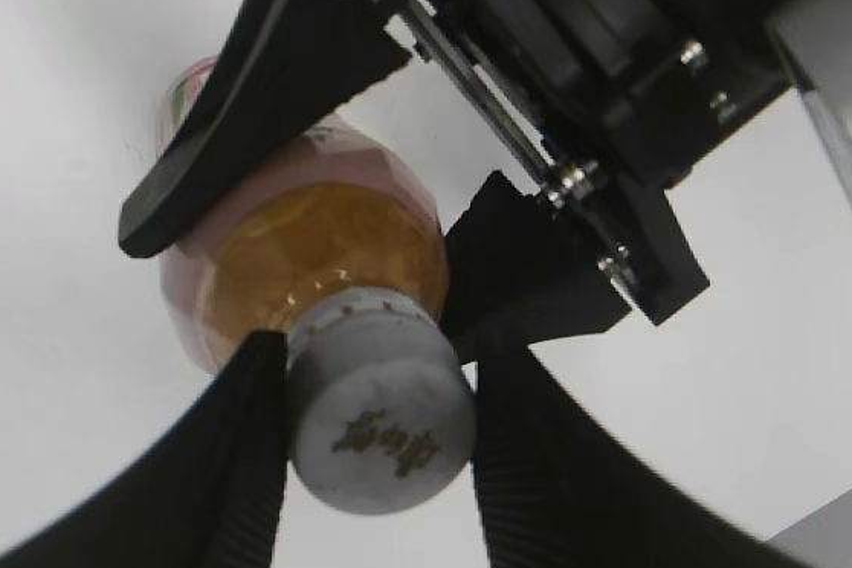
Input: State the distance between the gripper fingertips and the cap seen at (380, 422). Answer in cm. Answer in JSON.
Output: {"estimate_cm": 1.0}
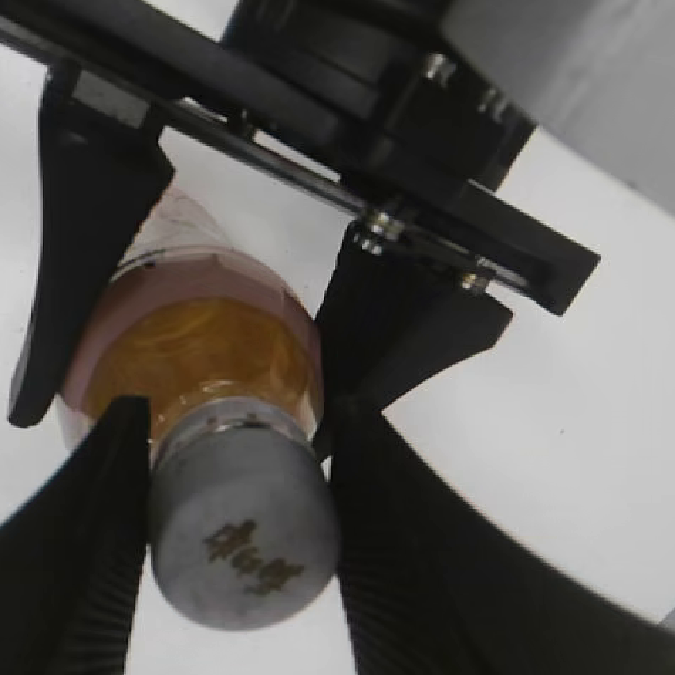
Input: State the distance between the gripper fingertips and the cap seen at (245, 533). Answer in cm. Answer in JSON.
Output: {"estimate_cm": 2.0}
